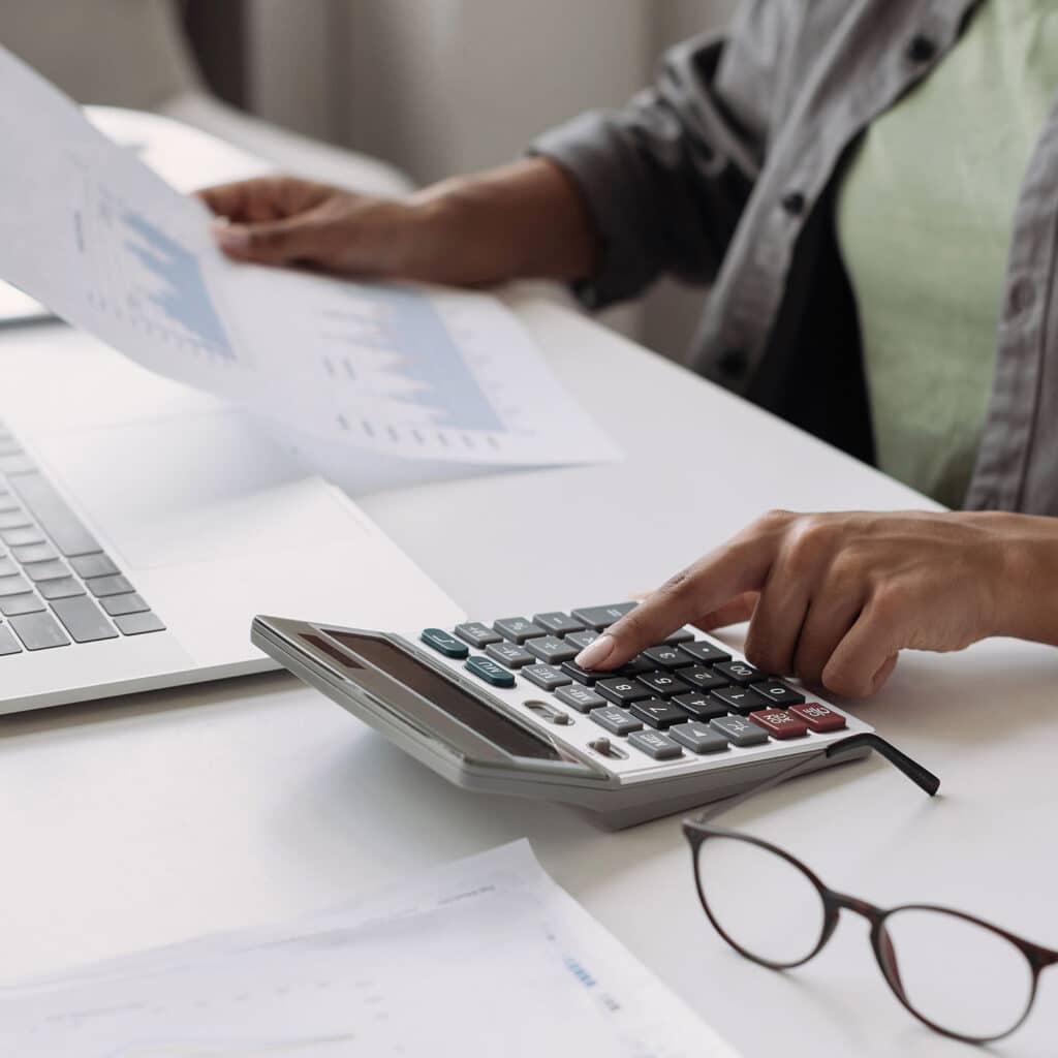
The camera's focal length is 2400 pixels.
**Work out how long the calculator keypad at pixel 636,692 is. Report lengths in cm.**
13.8 cm

**Let me know the depth of the calculator at pixel 565,708. Report lengths in cm.**
75.6 cm

**What is the longest measurement of the calculator at pixel 565,708, in cm?**
19.3 cm

